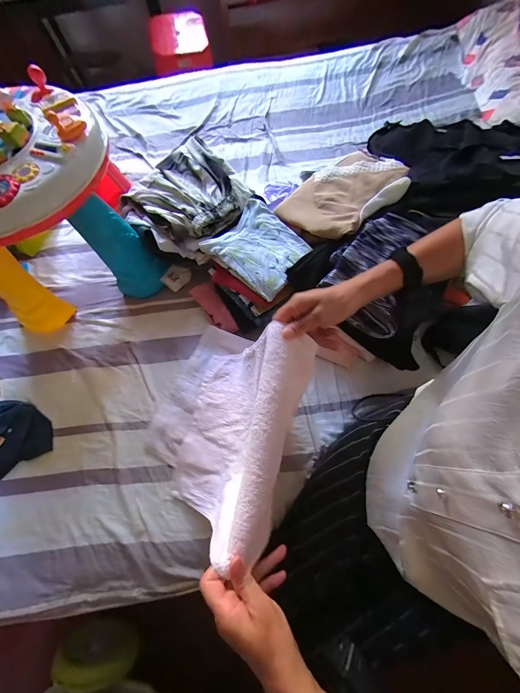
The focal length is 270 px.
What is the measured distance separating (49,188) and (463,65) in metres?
1.526

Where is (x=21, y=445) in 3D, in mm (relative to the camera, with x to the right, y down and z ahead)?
(-519, 215, 590)

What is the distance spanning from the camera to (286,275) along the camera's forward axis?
1.919 feet

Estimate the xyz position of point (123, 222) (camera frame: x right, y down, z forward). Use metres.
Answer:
(-0.306, -0.278, 0.605)

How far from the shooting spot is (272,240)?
62.5 centimetres

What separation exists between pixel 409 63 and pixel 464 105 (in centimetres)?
31.4

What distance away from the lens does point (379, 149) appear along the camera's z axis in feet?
2.677

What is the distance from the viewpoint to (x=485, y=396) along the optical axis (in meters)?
0.223

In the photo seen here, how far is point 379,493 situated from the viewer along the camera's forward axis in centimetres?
39.4

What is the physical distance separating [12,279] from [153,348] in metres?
0.328

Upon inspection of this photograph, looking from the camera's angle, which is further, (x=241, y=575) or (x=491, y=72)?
(x=491, y=72)

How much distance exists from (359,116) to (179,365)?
1.097 m

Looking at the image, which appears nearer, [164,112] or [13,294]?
[13,294]

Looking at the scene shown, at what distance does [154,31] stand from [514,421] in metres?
2.069

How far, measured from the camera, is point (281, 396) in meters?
0.366

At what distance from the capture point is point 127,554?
0.516m

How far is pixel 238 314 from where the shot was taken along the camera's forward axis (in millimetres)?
640

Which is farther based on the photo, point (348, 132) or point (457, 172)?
point (348, 132)

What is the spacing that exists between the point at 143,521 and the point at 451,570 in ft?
1.655

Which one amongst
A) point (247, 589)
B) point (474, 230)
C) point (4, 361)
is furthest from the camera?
point (4, 361)

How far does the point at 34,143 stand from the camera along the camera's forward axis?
0.476 meters

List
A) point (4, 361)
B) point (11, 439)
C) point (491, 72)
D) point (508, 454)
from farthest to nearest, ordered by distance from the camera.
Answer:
point (491, 72) > point (4, 361) > point (11, 439) > point (508, 454)

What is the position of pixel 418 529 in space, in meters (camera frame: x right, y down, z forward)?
(0.185, 0.212, 0.315)
